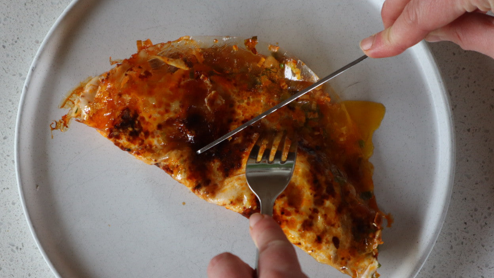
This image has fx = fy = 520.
In this image, the depth of the crispy browned egg at (223, 101) is roughly 0.31 meters.
The Euclidean distance from the metal fork at (270, 171) to the crispy browned egg at (223, 101) measures 0.05 meters.
The range from the camera to the metal fork at (270, 171) is 0.29 meters.
The silver knife at (281, 105) is at a depth of 0.30 meters.
